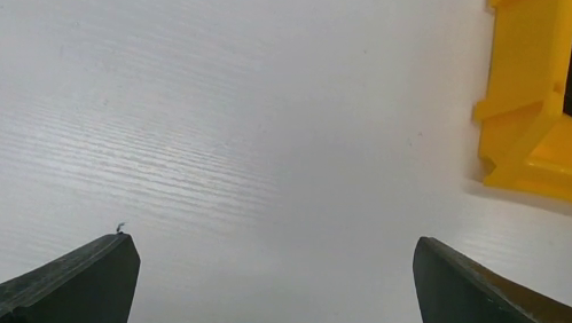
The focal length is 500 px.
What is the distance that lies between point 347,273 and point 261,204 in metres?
0.072

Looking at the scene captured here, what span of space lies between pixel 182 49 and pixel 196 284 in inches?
5.65

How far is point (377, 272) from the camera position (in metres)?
0.326

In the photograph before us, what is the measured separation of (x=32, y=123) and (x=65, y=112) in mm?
19

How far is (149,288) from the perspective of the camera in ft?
0.939

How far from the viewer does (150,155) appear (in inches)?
11.69

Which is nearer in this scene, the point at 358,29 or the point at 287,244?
the point at 287,244

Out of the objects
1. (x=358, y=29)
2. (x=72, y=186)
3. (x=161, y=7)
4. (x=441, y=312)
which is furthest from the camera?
(x=358, y=29)

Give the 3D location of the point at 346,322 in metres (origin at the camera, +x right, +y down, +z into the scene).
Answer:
(0.039, 0.104, 0.316)

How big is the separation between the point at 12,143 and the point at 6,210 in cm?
3.7

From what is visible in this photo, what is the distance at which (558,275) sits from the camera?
0.364 metres

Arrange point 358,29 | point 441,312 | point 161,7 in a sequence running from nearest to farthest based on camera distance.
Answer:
point 441,312 < point 161,7 < point 358,29

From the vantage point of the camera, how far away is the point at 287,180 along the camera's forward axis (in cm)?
31.7

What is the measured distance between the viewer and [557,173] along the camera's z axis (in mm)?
320

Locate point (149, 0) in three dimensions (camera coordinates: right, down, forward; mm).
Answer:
(-83, -98, 309)

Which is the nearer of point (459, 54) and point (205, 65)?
point (205, 65)

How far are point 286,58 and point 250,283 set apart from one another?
0.478ft

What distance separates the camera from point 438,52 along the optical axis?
1.183 feet

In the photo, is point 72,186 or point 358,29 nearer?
point 72,186

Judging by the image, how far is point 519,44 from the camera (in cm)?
33.3

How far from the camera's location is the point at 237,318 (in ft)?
0.976

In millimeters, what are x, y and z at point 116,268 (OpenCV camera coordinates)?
(-45, 29, 132)

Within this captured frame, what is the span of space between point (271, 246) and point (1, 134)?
0.167m
